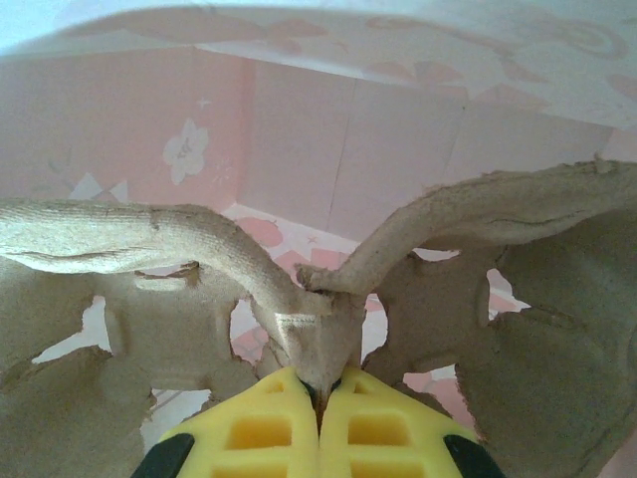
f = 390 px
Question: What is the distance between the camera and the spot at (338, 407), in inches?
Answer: 2.8 inches

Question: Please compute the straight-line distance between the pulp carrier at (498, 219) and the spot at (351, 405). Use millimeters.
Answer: 50 millimeters

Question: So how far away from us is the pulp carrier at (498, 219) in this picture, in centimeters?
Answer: 8.5 centimeters

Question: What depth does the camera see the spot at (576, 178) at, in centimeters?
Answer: 8.0 centimeters

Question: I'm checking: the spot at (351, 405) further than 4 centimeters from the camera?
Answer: Yes

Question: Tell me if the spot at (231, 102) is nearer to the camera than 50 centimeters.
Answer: Yes

